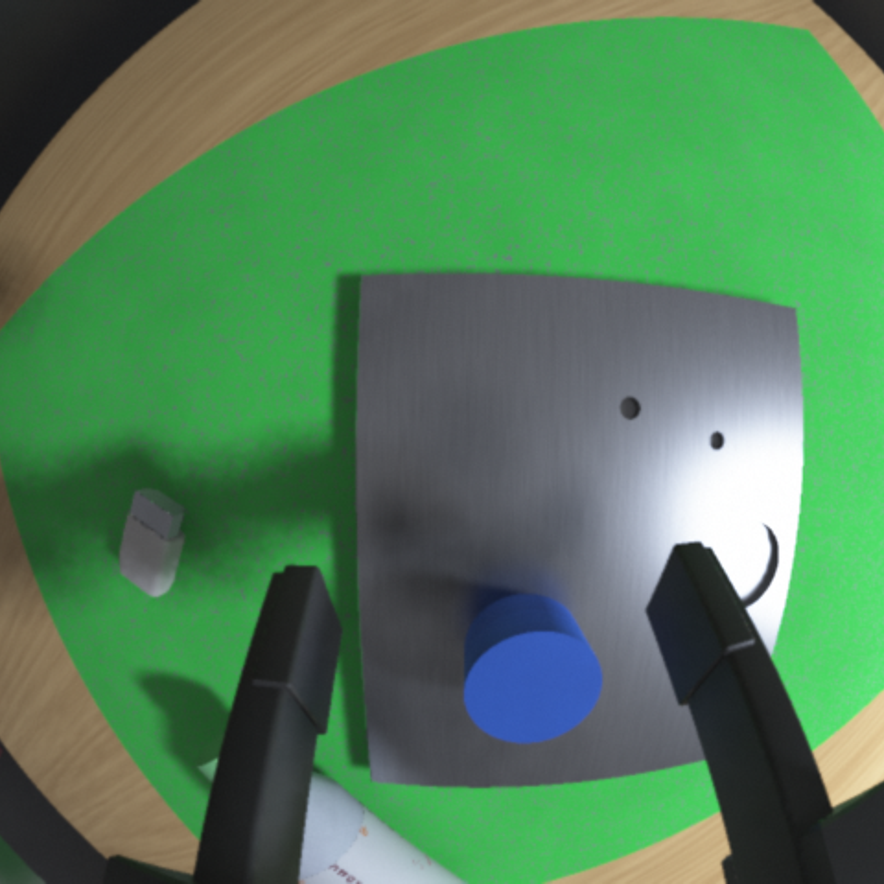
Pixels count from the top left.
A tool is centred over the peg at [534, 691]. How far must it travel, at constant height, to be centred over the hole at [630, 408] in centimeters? approx. 9.3 centimeters
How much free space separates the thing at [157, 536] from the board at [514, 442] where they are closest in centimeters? approx. 7.5 centimeters
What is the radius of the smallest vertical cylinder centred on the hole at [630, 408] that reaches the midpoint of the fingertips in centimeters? approx. 6.7 centimeters
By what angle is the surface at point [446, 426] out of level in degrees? approx. 0 degrees
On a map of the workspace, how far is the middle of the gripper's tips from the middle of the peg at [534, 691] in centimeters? approx. 4.3 centimeters
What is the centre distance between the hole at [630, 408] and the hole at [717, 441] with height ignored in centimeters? approx. 3.8 centimeters
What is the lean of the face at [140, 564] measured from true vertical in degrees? approx. 90 degrees
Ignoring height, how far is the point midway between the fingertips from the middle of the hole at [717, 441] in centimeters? approx. 9.3 centimeters
